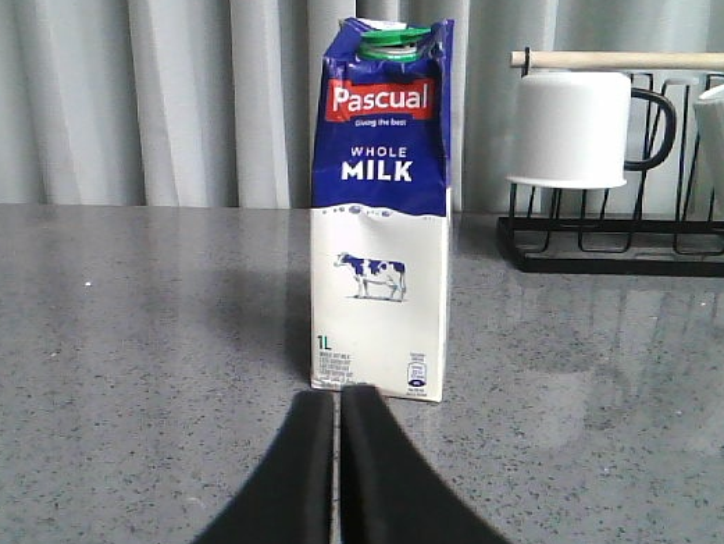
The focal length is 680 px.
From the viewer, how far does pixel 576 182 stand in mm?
540

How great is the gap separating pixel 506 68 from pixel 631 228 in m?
0.222

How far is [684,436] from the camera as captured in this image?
1.170 ft

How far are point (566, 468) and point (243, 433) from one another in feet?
0.525

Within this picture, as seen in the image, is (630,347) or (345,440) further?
(630,347)

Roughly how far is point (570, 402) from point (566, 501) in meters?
0.088

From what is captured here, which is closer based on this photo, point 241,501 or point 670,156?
point 241,501

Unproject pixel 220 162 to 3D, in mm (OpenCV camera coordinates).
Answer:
(-165, -128, 789)

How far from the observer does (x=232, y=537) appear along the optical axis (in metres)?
0.072

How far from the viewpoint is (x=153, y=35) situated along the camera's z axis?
71.0cm

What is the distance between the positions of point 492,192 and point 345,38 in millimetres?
471

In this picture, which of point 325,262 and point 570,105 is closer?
point 325,262

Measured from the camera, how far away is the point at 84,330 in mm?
466

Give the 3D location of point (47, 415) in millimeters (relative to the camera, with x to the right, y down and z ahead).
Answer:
(-168, 77, 365)

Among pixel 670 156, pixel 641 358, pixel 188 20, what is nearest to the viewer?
pixel 641 358

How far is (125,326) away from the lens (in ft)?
1.548

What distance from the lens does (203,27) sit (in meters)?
0.736

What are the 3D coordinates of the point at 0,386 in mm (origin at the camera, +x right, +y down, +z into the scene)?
(-209, 66, 394)

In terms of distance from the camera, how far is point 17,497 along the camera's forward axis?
0.304 metres

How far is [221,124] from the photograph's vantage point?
0.776 meters

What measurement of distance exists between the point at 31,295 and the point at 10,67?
0.355 m

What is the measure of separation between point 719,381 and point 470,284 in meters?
0.202

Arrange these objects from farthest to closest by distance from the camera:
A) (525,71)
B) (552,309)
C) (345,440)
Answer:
(525,71), (552,309), (345,440)
